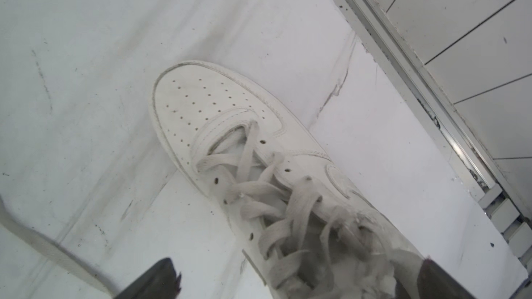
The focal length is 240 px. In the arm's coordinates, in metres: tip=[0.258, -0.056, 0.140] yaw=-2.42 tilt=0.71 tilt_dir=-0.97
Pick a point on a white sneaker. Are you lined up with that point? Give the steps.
White sneaker: at (284, 201)
Where the gripper would land if lowered straight down: (295, 261)
Gap right in the image ≈ -0.004 m
Gap up in the image ≈ 0.025 m
Image right, in the arm's axes = (cos(yaw), sin(yaw)) = (cos(-2.42), sin(-2.42)) = (-0.751, -0.661)
Image up, in the arm's axes = (-sin(yaw), cos(yaw)) = (0.661, -0.751)
Move = gap right * image right + gap up * image up = -0.004 * (-0.751, -0.661) + 0.025 * (0.661, -0.751) = (0.020, -0.016) m
New position = tip + move = (0.258, -0.056) + (0.020, -0.016) = (0.278, -0.072) m
Distance to move = sqrt(0.020^2 + (-0.016)^2) = 0.026 m
Lined up (within 0.02 m)? 0.026 >= 0.02, so no
